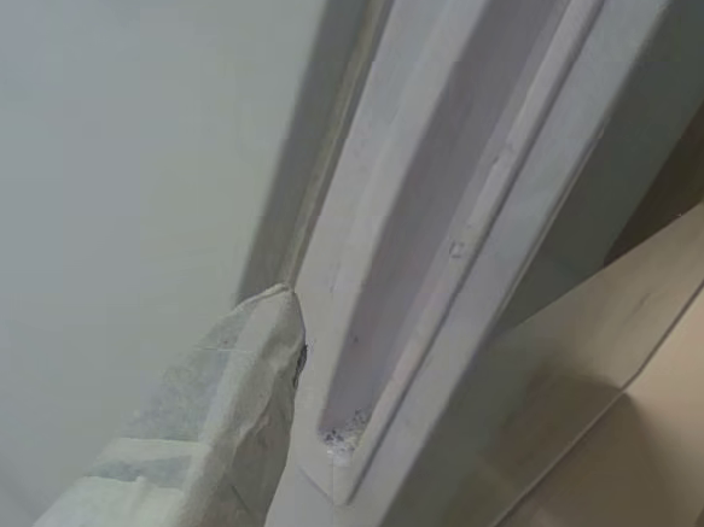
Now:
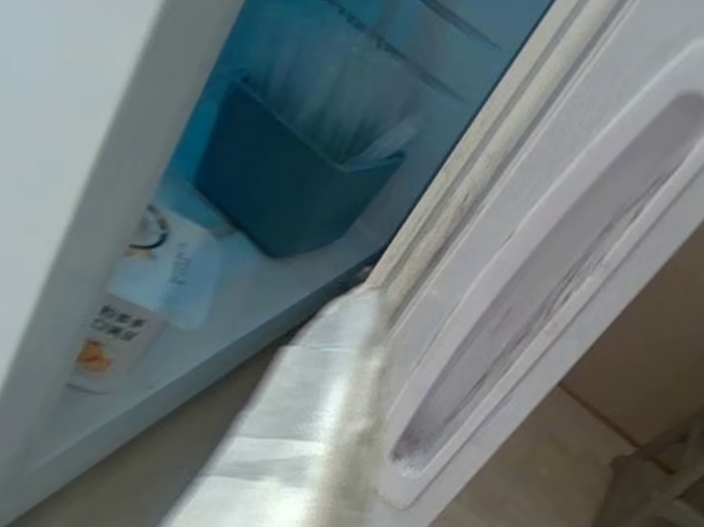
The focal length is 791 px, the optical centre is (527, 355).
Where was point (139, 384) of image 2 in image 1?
hidden
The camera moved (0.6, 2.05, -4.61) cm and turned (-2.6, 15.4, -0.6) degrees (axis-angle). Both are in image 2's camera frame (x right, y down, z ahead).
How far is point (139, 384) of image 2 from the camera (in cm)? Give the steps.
Same point in image 1: hidden, so can't triangulate
Depth: about 36.0 cm
